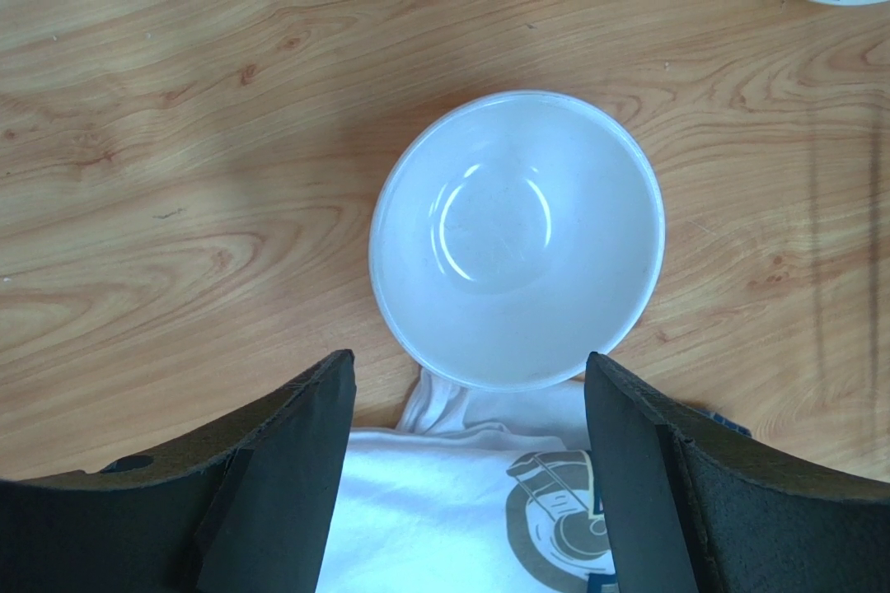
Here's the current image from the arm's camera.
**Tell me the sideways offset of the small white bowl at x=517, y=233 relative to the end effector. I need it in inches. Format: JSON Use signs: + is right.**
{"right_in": 0.8}

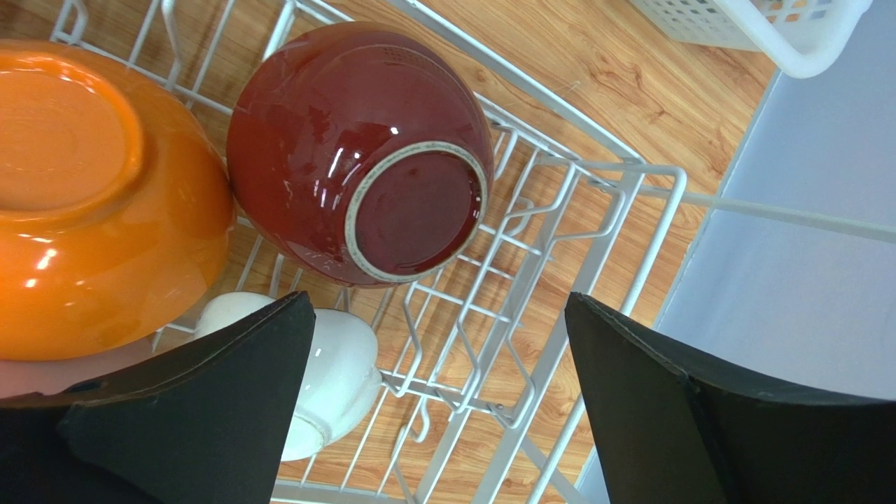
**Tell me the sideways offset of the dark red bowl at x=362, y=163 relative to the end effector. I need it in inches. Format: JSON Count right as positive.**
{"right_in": -1.1}

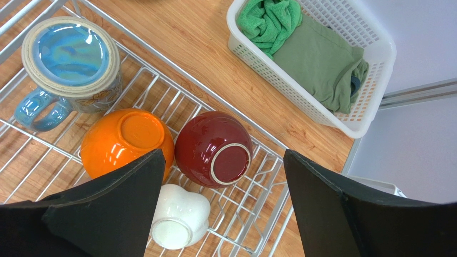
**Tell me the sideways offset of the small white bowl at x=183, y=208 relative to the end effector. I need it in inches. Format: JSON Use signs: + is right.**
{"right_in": -2.1}

